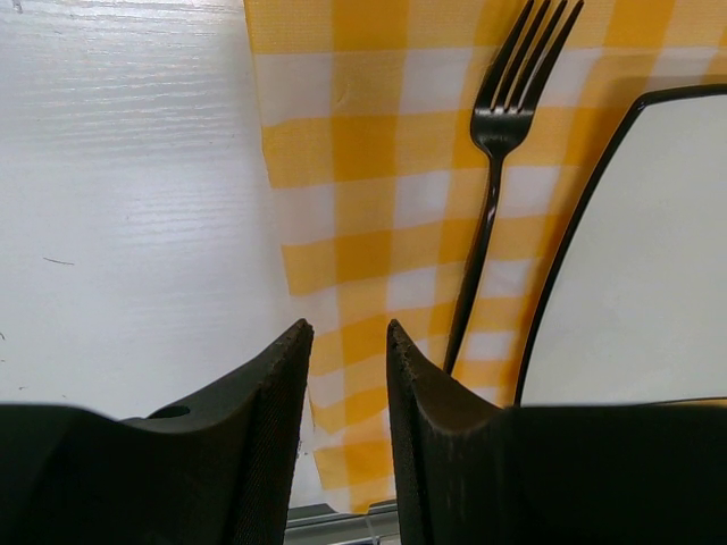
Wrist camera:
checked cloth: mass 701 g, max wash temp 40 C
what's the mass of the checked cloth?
701 g
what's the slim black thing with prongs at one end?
a fork
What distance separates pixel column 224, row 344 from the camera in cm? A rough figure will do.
24 centimeters
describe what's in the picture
A black fork lies on a yellow and white checked cloth beside part of a pale, black-rimmed item, with a white surface on the left and dark gripper fingers at the bottom.
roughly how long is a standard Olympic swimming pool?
An Olympic swimming pool is 50 metres long.
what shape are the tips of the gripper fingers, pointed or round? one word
Pointed
